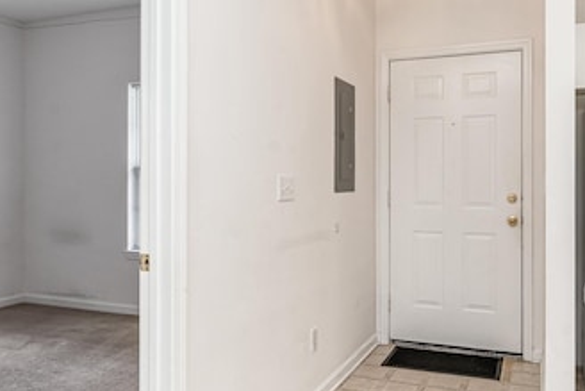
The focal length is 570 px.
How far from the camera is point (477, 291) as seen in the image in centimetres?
381

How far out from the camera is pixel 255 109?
237cm

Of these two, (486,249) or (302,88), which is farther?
(486,249)

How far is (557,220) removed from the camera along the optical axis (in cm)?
264

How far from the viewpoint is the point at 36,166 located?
541 cm

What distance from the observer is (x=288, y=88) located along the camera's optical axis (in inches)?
105

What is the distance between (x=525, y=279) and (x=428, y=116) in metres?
1.25

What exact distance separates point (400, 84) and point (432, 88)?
23cm

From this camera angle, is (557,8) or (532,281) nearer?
(557,8)

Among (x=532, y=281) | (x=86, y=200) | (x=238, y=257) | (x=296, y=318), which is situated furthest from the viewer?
(x=86, y=200)

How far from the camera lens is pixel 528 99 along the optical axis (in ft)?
11.8

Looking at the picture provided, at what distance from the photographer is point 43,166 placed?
539 centimetres

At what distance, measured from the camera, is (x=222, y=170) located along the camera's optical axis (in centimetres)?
213

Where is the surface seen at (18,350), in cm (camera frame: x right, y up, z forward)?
(-187, -105, 400)

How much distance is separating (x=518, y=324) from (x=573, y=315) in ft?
3.80

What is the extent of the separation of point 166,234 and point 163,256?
69 mm

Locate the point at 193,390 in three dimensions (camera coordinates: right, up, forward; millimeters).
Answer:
(-335, -659, 1972)

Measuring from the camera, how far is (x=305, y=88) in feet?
9.44

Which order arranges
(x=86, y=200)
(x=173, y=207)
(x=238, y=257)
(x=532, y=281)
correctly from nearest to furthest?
(x=173, y=207) → (x=238, y=257) → (x=532, y=281) → (x=86, y=200)

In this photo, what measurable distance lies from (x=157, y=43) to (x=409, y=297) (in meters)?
2.77

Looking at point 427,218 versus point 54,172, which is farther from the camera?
point 54,172

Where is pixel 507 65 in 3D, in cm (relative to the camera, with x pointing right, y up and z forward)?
(141, 85, 365)

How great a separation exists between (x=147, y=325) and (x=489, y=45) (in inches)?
114
